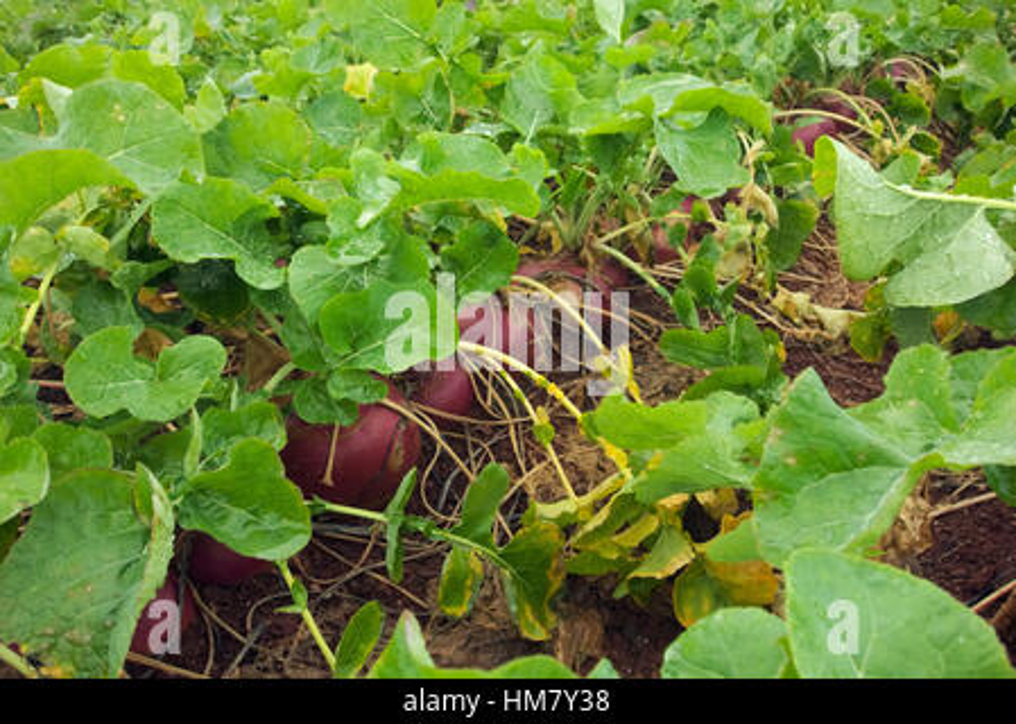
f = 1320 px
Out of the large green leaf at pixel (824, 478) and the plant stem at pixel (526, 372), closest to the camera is the large green leaf.
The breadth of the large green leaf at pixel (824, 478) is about 112 millimetres.
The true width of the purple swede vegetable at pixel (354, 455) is 120 millimetres.
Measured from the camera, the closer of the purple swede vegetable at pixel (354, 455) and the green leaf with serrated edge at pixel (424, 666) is the green leaf with serrated edge.
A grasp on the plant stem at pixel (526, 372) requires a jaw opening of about 9 millimetres.
